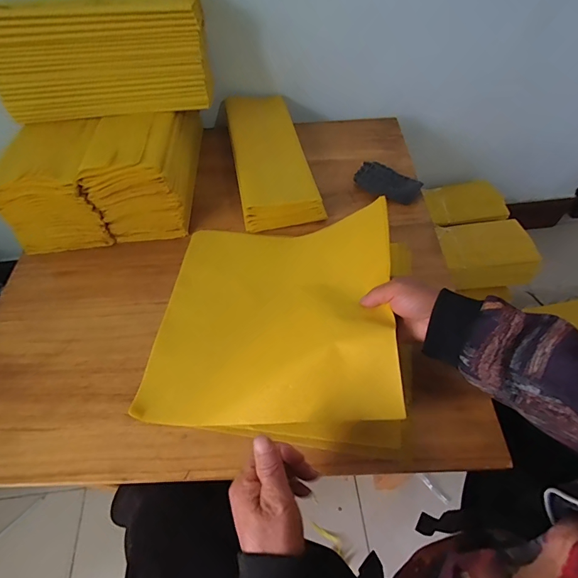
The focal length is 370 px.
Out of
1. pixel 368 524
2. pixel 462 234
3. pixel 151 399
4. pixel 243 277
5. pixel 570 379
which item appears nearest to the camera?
pixel 570 379

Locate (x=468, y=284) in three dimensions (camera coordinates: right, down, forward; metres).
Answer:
(0.400, -0.009, 0.824)

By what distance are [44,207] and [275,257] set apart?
334 millimetres

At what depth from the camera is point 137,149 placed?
0.527 m

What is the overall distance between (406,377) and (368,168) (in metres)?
0.364

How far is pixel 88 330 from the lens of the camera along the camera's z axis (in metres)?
0.518

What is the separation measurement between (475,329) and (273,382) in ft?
0.708

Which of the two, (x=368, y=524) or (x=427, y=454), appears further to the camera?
(x=368, y=524)

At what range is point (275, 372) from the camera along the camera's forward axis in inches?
16.63

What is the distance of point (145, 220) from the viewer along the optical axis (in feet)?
1.891

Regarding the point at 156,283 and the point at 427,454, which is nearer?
the point at 427,454

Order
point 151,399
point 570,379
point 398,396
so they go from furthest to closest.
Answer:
point 151,399 > point 398,396 > point 570,379

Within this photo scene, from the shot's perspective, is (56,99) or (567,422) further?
(56,99)

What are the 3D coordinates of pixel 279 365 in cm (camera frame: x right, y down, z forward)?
(-1.1, 8.8, 42.5)

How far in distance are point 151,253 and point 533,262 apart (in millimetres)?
751

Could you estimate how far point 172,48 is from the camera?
55.2cm

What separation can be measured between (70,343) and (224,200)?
332 mm

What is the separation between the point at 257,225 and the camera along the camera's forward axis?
0.584 metres

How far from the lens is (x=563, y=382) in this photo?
1.035 feet

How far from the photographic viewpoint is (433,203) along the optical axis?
913 millimetres

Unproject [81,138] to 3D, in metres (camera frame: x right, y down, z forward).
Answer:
(-0.309, -0.224, 0.553)

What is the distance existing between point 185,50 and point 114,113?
0.152 m

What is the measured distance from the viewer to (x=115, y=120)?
1.928 feet
